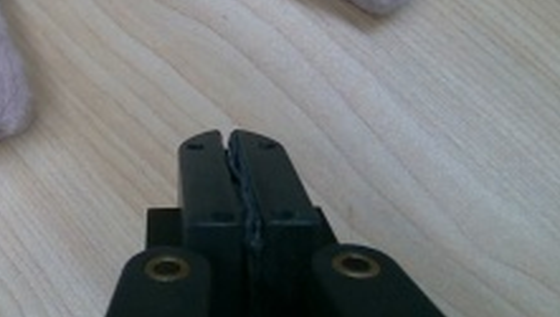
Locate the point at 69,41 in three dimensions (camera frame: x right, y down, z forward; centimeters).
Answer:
(-7.2, -4.0, 17.8)

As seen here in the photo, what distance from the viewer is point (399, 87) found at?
0.190 metres

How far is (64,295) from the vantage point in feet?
0.544

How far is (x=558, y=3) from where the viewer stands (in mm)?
201

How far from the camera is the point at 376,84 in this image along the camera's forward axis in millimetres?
189

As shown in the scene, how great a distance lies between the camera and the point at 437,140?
0.620 ft

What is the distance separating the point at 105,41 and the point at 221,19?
0.133ft

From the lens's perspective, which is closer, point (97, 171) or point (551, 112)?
point (97, 171)

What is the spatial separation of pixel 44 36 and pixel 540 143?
0.548ft

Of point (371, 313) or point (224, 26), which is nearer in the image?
point (371, 313)

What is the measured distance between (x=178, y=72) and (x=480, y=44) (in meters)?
0.101

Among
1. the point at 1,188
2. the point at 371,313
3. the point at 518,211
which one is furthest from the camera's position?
the point at 518,211

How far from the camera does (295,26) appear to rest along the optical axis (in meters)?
0.189

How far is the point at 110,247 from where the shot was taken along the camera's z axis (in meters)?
0.170

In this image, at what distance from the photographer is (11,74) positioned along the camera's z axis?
16.1cm

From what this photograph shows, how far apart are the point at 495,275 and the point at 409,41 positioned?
78 millimetres

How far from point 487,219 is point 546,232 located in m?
0.018

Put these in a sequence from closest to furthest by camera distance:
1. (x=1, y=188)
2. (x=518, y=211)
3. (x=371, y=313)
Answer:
(x=371, y=313)
(x=1, y=188)
(x=518, y=211)

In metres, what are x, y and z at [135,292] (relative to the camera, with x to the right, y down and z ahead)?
(-0.017, 0.016, 0.063)

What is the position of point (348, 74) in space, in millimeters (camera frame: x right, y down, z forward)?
(22, -28, 189)

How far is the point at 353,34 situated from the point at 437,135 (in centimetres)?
4.3

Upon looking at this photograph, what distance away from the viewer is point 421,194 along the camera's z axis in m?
0.186
